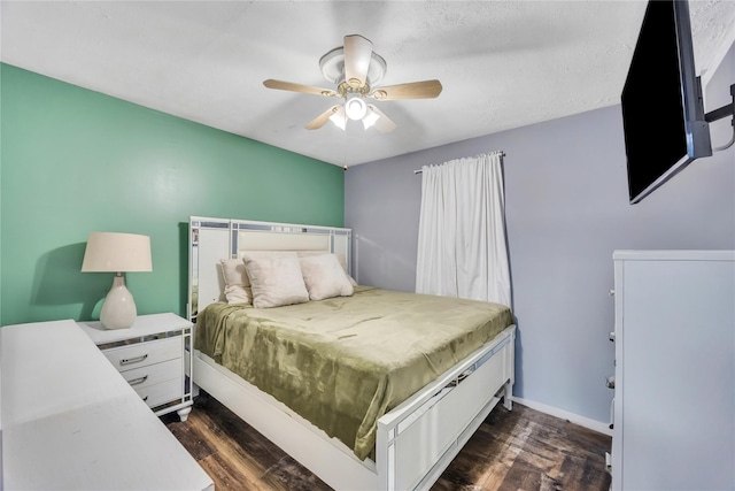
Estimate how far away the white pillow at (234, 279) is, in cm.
260.0
